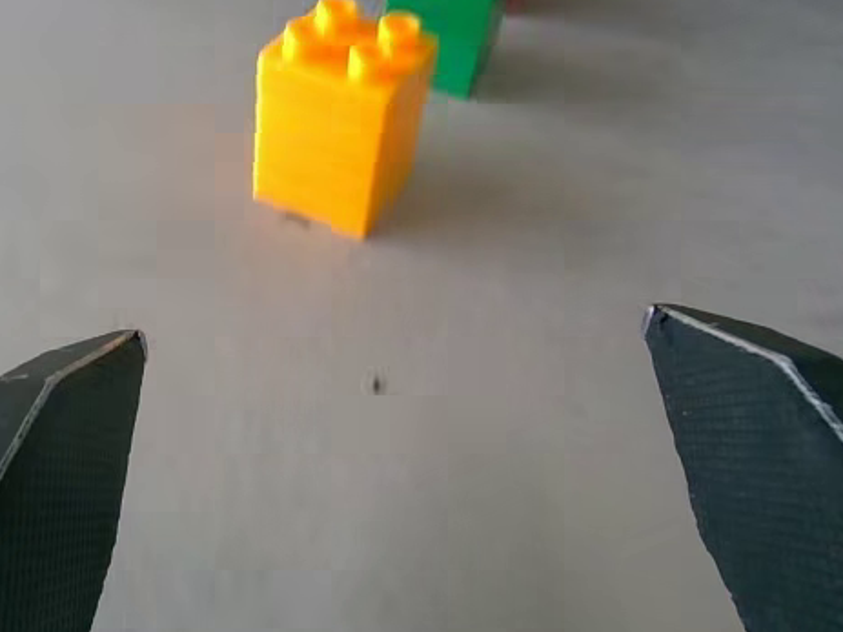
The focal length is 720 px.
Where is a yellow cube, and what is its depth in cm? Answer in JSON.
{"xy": [345, 79], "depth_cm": 15.1}
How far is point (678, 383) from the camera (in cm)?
9.3
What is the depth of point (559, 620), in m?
0.106
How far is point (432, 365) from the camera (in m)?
0.143
